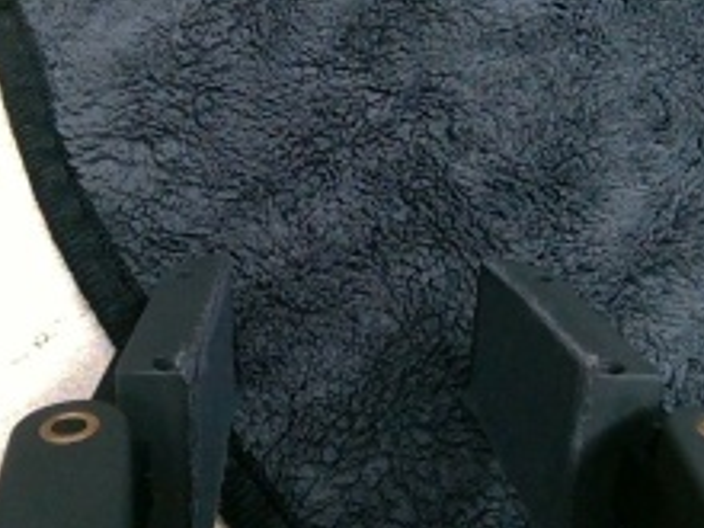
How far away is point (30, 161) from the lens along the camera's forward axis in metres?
0.12

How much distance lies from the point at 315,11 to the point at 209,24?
21mm

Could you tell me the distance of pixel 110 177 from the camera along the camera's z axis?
4.66 inches

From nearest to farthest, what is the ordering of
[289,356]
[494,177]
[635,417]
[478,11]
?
[635,417]
[289,356]
[494,177]
[478,11]

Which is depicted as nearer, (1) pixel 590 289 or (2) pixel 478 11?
(1) pixel 590 289

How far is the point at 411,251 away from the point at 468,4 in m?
0.06

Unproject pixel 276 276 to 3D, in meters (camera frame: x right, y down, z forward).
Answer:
(-0.011, 0.002, 0.101)

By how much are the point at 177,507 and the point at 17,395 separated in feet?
0.17

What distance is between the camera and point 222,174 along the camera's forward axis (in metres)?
0.11

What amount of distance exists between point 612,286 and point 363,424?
44 millimetres

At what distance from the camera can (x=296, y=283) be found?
3.99 inches

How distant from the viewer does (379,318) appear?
0.10 m

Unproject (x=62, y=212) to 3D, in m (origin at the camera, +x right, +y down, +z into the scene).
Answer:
(-0.052, -0.009, 0.121)

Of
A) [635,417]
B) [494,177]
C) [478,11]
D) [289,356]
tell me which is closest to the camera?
[635,417]

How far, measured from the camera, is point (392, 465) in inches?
3.63

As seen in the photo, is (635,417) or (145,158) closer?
(635,417)

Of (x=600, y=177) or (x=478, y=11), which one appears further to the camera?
(x=478, y=11)

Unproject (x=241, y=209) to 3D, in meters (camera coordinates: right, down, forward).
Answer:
(-0.017, -0.008, 0.107)

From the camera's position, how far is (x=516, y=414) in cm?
8.6

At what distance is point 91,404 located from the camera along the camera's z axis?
0.07m

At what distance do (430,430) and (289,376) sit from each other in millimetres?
20

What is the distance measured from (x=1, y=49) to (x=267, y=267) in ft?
0.26

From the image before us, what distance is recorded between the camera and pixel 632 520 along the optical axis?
0.07m
